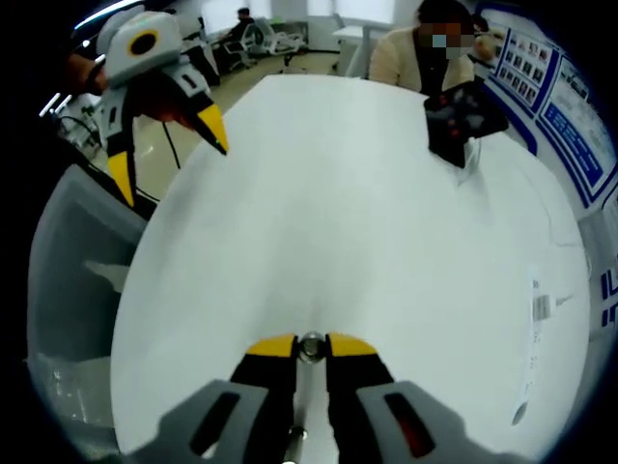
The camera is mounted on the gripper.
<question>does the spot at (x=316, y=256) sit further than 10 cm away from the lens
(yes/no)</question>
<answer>Yes</answer>
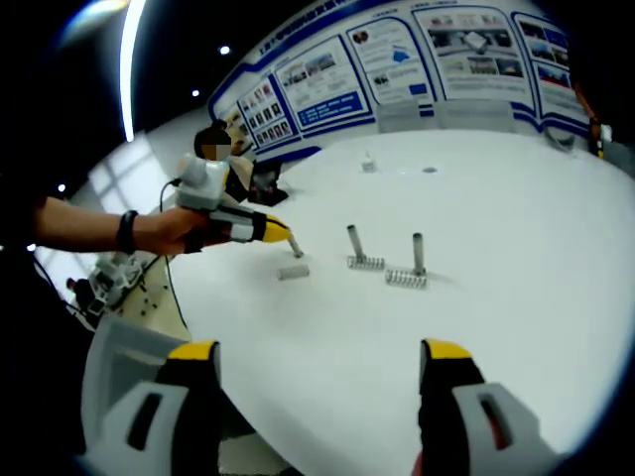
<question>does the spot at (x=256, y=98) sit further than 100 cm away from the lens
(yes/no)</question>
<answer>Yes</answer>
